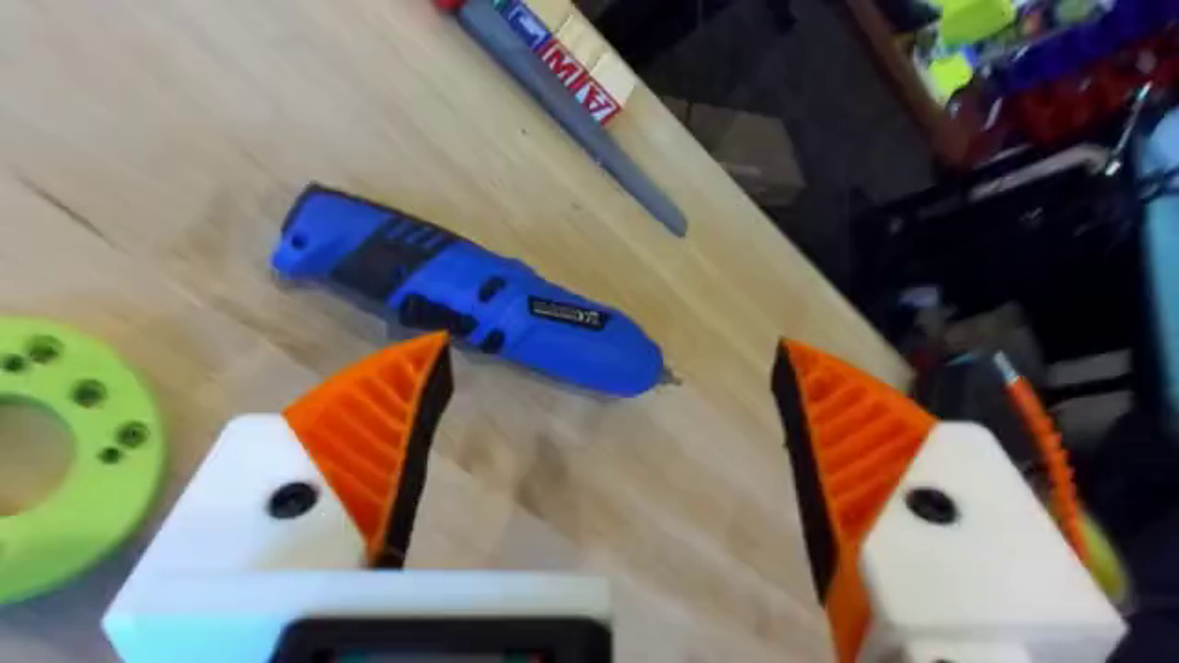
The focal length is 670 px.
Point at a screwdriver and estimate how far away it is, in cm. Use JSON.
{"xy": [461, 293], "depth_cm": 30.1}
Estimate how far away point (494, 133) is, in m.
0.388
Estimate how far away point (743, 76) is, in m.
2.372
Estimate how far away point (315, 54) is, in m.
0.328
